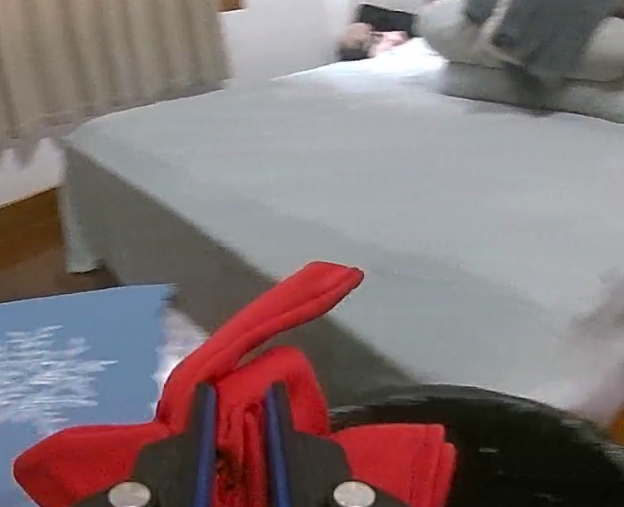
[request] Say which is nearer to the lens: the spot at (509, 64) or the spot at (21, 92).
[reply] the spot at (509, 64)
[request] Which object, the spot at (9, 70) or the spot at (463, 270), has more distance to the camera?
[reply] the spot at (9, 70)
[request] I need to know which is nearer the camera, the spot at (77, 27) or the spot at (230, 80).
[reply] the spot at (77, 27)
